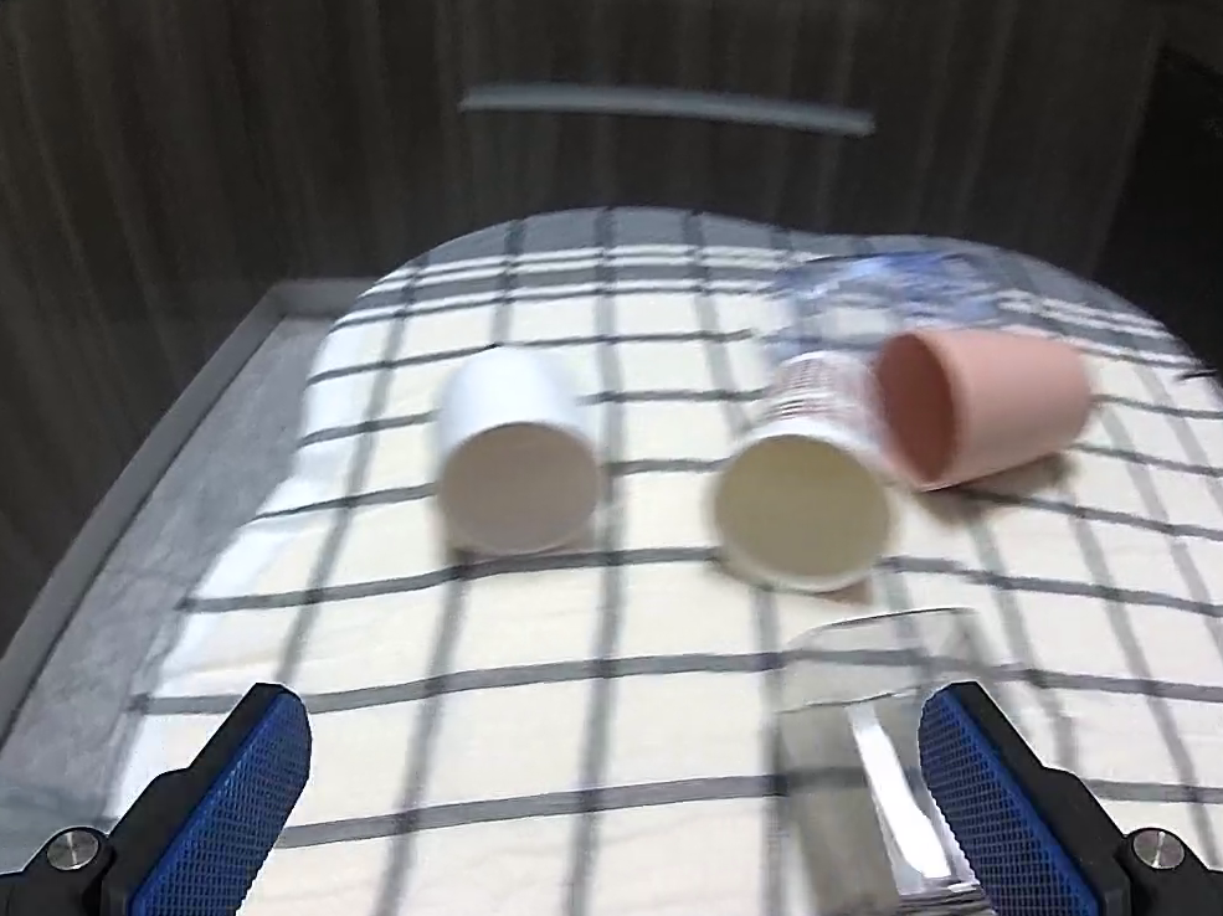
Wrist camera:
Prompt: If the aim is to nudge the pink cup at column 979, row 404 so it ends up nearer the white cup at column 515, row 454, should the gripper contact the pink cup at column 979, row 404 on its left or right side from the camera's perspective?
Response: Right

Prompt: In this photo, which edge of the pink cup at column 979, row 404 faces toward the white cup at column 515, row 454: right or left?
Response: Left

